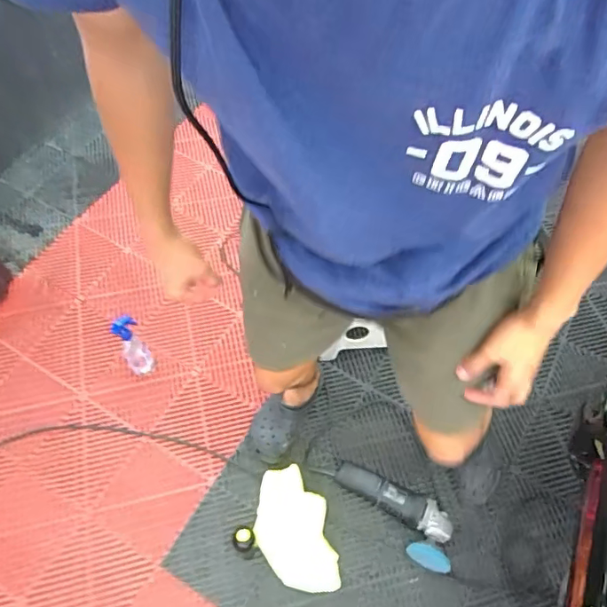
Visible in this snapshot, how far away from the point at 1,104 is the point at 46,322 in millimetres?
708

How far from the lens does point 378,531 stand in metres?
1.119

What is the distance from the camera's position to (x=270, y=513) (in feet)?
3.571

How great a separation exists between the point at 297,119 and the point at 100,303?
1201 mm

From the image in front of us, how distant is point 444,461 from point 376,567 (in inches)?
19.21

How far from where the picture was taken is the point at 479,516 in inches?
44.38

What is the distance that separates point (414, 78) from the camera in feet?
0.819

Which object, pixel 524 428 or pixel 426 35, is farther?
pixel 524 428

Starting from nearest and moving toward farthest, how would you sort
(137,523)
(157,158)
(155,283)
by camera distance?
(157,158) < (137,523) < (155,283)

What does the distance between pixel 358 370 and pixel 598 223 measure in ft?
2.949

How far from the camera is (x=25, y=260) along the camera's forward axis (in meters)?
1.387

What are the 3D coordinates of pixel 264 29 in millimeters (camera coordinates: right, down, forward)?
(-19, -132, 244)

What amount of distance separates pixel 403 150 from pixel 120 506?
1.080 meters

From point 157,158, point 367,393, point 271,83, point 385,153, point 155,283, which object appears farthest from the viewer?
point 155,283

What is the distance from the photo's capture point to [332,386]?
1272mm

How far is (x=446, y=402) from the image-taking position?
0.664 meters

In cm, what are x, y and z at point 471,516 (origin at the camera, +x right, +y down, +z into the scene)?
(37.2, 47.1, 112.4)

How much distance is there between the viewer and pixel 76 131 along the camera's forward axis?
1608 mm

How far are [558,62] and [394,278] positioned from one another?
0.952 ft

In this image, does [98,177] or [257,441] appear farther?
[98,177]

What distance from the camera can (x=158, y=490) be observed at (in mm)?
1142

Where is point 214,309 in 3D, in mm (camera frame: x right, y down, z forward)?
(-239, 15, 1363)

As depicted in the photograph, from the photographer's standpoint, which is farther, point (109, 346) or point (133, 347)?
point (109, 346)
